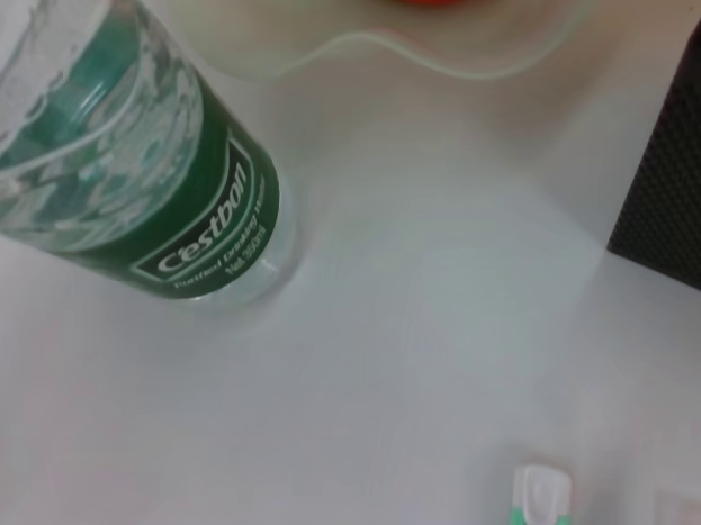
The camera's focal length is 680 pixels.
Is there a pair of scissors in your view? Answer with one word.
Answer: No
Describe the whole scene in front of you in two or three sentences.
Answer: A clear Cestbon water bottle with a green label is on the left of a pale surface. Part of a pale dish with a wavy rim is at the top, with something reddish inside it. A black textured object is cut off at the right edge, and a small white and green item is at the bottom.
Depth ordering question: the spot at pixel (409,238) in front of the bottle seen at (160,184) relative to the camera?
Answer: no
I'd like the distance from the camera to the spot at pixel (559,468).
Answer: around 19.5cm
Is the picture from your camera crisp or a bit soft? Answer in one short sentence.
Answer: The picture is a bit soft and hazy.
